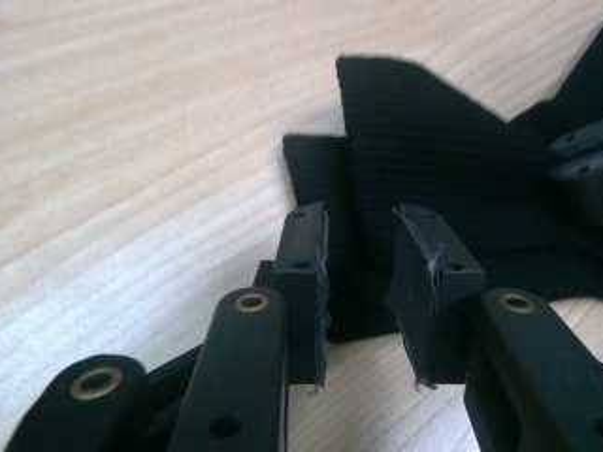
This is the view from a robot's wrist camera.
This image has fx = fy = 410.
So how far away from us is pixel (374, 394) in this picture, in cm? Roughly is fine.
11 cm
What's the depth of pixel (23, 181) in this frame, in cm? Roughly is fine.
14 cm
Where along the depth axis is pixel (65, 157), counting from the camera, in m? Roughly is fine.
0.15 m
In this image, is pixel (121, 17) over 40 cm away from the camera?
No
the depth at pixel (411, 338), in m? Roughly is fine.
0.09 m
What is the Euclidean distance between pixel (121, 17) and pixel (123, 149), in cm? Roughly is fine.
7 cm
